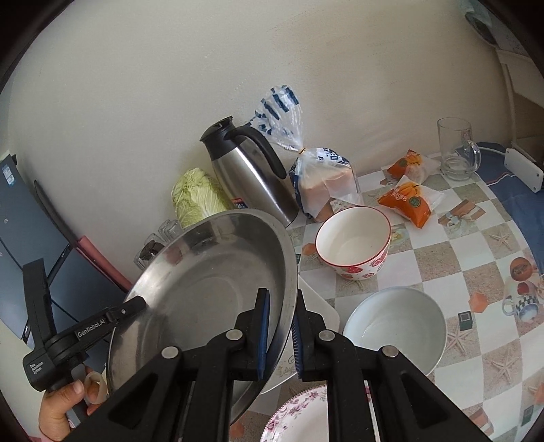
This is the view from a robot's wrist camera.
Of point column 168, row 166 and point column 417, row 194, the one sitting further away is point column 168, row 166.
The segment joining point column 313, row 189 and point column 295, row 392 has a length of 0.32 m.
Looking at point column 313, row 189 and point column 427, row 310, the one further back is point column 313, row 189.
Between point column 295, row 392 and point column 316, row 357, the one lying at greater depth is point column 295, row 392.
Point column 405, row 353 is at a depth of 0.18 m.
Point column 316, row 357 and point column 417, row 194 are 0.33 m apart.
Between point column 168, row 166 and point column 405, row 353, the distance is 0.73 m.
